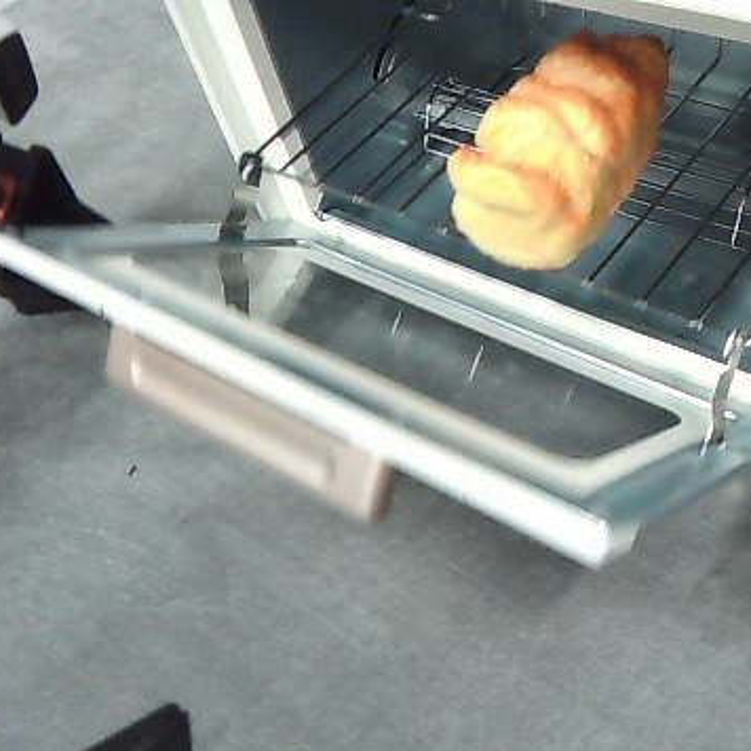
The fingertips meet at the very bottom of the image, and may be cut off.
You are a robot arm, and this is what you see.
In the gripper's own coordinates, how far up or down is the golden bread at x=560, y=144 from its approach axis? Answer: up by 6.8 cm
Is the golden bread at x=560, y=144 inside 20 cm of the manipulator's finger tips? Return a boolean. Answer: false
